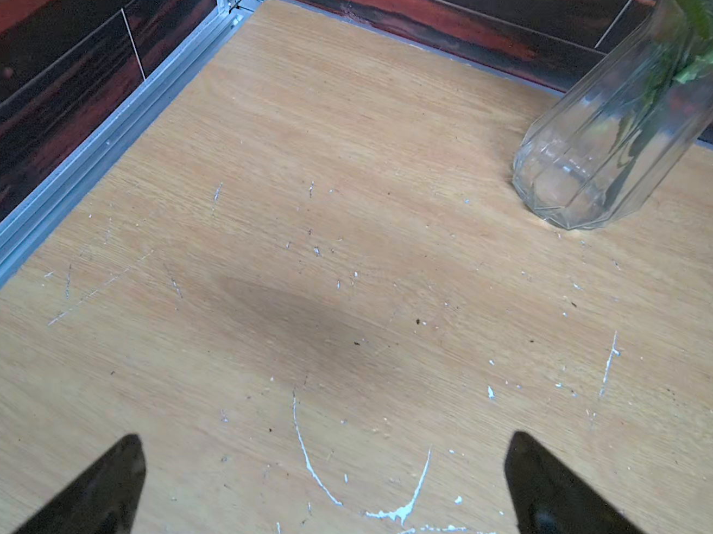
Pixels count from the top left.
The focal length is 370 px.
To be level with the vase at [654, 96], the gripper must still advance 0.190 m.
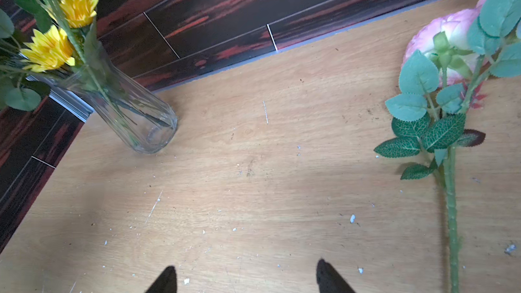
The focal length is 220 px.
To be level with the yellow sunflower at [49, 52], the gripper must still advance 0.248 m.
